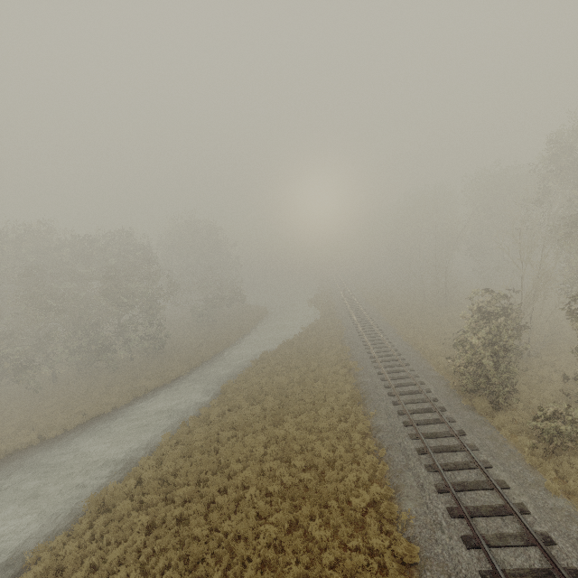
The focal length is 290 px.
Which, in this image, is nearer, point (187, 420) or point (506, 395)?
point (506, 395)

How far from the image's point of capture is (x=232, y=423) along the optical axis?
18.0 m

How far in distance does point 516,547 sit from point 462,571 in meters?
1.83

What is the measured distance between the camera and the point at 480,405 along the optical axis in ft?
49.6

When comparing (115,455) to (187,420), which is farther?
(187,420)

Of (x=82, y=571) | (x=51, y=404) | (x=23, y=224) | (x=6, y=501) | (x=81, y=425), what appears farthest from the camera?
(x=23, y=224)

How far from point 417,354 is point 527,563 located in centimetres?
1590

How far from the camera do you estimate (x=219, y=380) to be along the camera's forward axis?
25.4 metres

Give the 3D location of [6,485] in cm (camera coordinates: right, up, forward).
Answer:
(-1556, -1083, 1593)

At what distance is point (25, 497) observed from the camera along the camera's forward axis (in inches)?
587

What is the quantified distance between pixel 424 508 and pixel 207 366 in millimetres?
23019

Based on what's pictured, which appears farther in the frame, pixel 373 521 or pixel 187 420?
pixel 187 420

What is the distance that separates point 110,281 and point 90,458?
15669mm

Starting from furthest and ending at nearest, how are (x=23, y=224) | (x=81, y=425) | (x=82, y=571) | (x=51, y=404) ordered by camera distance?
(x=23, y=224) > (x=51, y=404) > (x=81, y=425) > (x=82, y=571)

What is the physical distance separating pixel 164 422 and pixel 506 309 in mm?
22742

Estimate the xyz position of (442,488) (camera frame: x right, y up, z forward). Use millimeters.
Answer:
(5728, -7407, 10750)

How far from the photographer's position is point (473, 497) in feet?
33.8

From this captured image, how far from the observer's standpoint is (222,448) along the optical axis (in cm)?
1562

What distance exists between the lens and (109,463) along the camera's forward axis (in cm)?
1647
